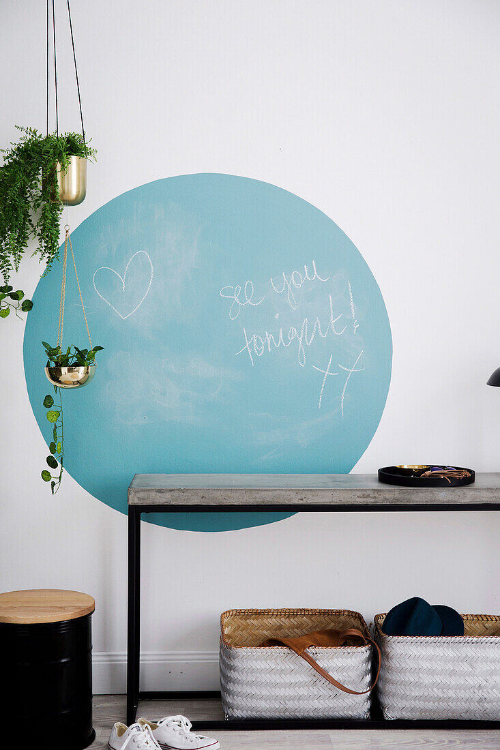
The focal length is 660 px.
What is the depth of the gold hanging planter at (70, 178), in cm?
235.0
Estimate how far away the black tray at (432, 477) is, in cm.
224.6
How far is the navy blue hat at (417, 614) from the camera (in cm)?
235.0
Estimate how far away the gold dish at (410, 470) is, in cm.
239.3
